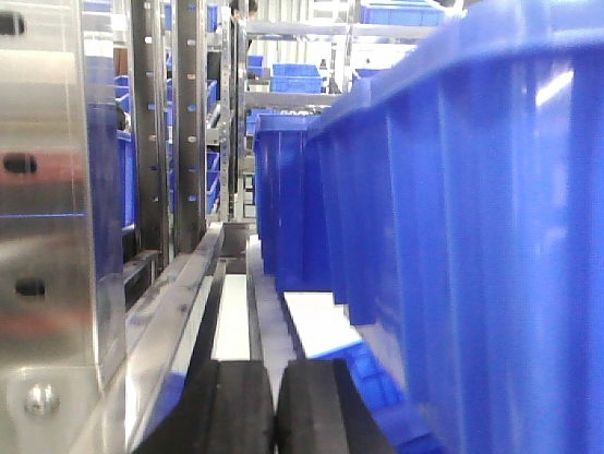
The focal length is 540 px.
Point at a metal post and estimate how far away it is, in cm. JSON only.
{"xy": [195, 106], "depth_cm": 89.3}
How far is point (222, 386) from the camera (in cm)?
9.8
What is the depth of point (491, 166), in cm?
17.9
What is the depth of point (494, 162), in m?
0.177
